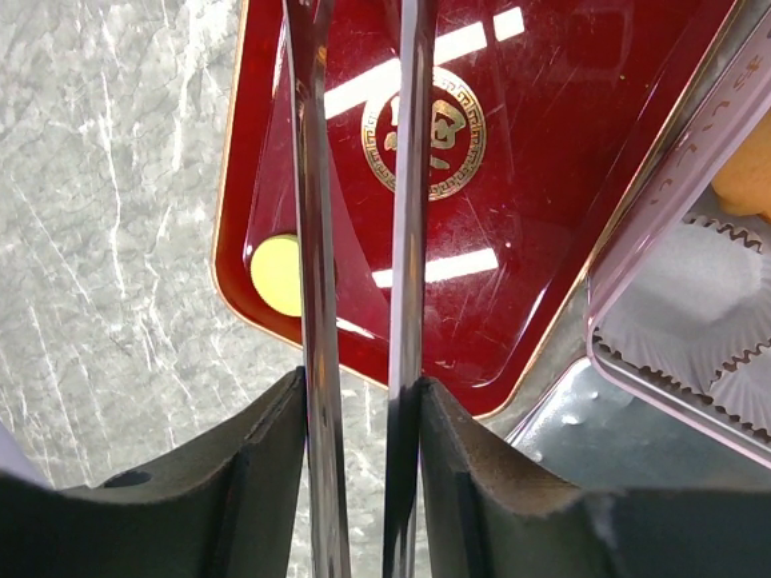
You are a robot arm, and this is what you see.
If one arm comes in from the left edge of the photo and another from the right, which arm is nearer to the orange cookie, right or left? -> right
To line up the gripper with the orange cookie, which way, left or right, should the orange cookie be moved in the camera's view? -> left
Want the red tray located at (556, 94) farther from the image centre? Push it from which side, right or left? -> left
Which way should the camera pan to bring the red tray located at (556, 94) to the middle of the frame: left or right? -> right
